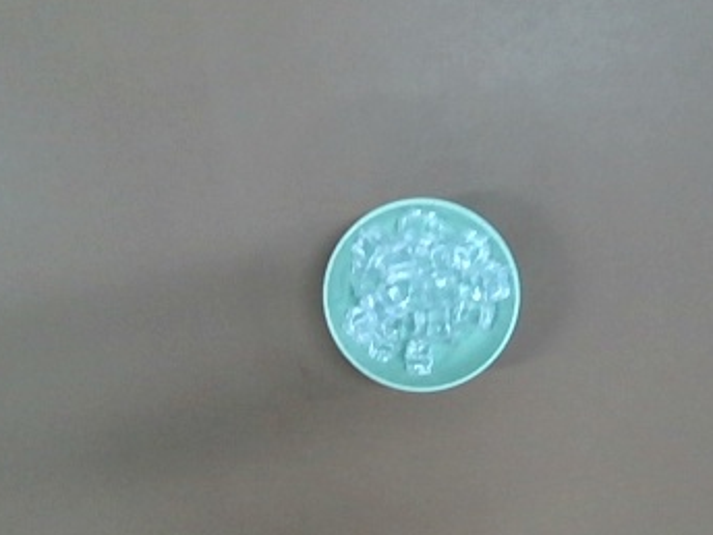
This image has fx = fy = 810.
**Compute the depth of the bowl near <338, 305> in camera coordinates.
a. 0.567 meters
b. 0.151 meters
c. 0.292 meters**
a

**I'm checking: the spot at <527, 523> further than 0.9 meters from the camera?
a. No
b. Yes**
a

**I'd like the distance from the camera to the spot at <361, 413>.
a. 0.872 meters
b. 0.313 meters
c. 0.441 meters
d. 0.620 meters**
d

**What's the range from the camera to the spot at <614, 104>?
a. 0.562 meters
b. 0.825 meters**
a

